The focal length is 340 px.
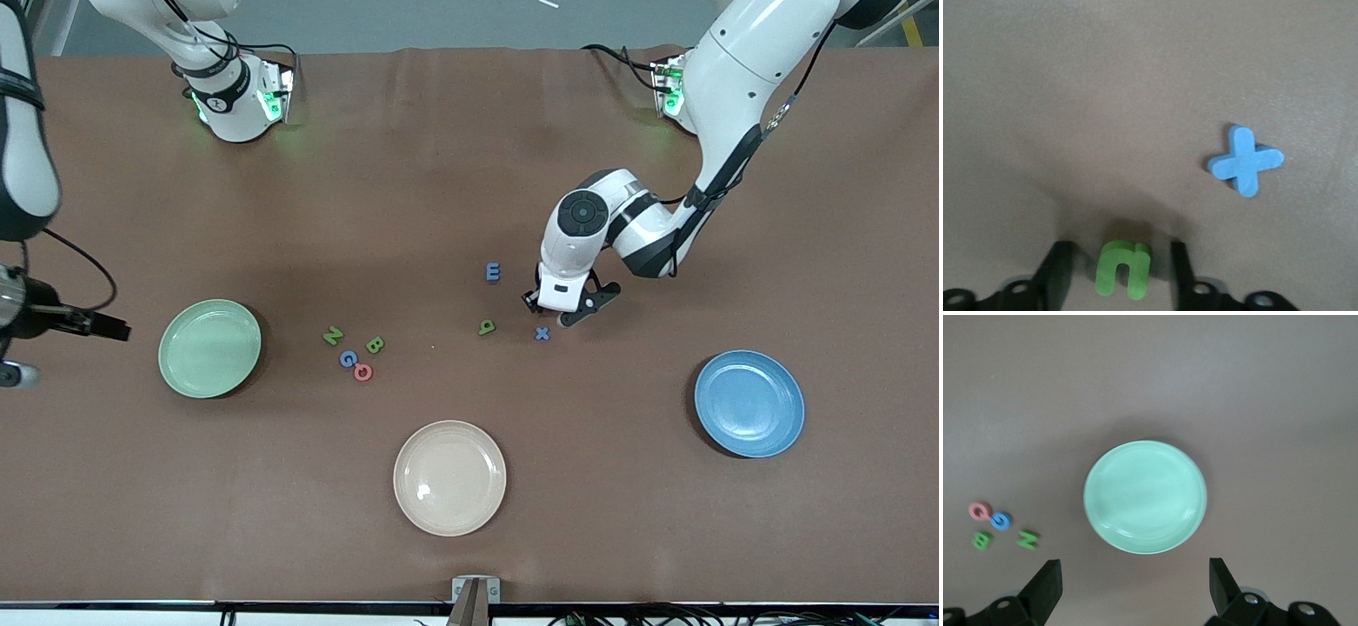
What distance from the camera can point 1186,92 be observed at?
13.9 cm

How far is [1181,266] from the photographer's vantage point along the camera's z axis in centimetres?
13.7

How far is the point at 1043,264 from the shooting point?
13.7cm

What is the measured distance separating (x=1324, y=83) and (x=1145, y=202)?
0.09 meters

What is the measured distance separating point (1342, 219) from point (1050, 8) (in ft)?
0.50

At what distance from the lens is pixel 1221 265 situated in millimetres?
156

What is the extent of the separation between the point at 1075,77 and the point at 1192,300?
9.4 centimetres

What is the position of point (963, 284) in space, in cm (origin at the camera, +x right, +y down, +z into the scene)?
(-8.7, 6.0, 15.5)

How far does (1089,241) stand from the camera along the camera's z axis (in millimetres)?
152

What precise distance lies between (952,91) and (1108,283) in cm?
10.4

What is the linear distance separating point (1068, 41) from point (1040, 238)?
8.7 cm

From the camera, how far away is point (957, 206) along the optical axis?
5.78 inches

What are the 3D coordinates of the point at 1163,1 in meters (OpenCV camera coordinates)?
(0.005, -0.060, 0.131)

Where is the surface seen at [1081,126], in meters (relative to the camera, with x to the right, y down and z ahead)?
(-0.029, -0.012, 0.141)

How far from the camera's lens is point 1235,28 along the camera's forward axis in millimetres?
134

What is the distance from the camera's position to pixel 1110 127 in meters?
0.14

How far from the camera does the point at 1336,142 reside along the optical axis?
14.4cm

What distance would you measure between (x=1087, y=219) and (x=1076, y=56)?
0.230 ft
